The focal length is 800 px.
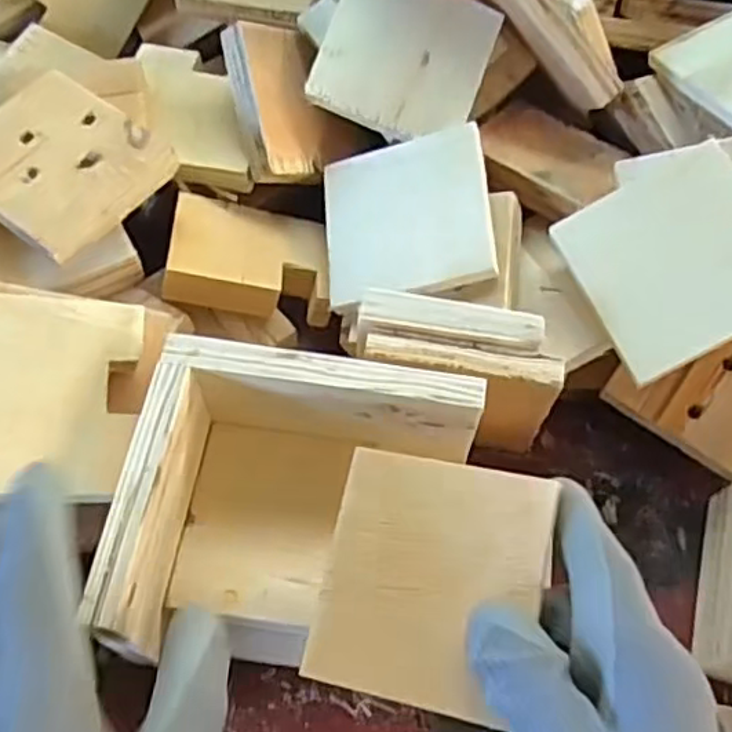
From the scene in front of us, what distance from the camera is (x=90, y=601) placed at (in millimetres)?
301

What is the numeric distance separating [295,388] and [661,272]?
183 mm

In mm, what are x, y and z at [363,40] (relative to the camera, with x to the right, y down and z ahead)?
(-1, -181, 443)

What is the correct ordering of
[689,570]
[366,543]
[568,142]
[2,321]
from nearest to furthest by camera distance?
[366,543] → [2,321] → [689,570] → [568,142]

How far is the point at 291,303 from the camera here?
1.479 ft

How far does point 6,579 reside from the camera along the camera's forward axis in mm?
253

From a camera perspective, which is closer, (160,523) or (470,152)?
(160,523)

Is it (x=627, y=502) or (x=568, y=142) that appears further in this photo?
(x=568, y=142)

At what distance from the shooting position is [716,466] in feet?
1.310

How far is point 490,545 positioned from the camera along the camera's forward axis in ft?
0.990

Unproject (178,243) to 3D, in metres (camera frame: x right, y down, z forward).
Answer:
(-0.099, -0.065, 0.423)

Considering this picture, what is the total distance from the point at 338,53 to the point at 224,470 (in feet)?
0.779

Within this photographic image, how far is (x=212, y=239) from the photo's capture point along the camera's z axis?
0.432 m

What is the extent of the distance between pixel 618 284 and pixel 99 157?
26.7 cm

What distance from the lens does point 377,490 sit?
12.55 inches

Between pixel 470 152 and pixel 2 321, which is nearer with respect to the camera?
pixel 2 321

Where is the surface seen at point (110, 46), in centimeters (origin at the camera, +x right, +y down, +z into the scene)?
(-16.7, -21.0, 52.3)

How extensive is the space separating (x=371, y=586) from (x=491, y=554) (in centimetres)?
4.8

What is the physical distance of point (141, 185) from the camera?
1.333ft

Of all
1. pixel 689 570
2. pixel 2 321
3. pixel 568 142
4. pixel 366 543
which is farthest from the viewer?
pixel 568 142

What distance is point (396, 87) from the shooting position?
17.49 inches

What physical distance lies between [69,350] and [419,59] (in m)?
0.247

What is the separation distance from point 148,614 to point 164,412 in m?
0.083
